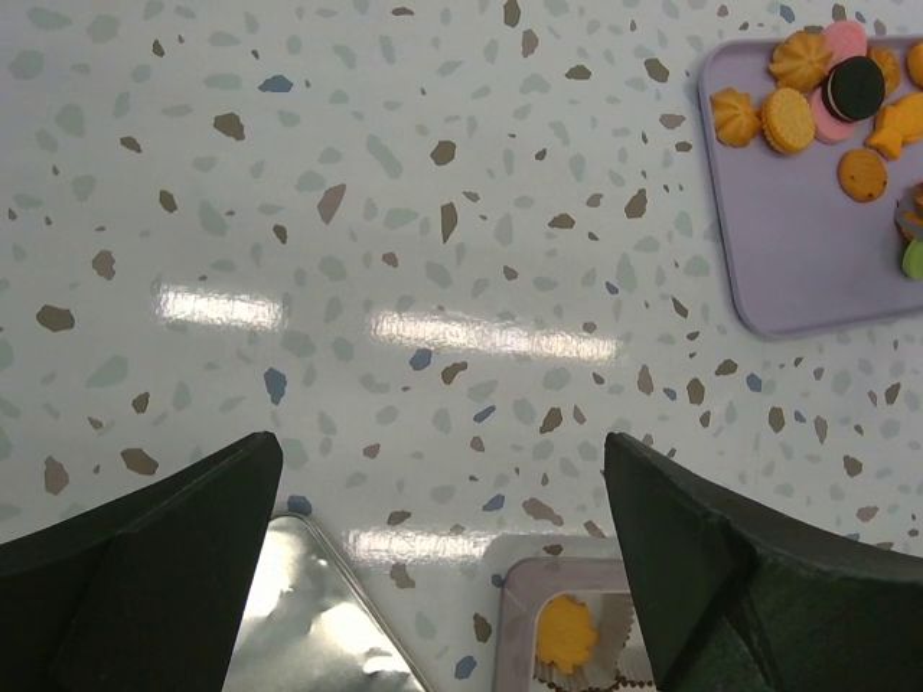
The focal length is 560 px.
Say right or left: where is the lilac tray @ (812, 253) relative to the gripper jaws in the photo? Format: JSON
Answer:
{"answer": "right"}
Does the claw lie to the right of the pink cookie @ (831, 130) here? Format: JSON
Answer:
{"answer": false}
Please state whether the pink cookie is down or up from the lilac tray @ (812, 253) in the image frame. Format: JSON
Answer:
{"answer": "up"}
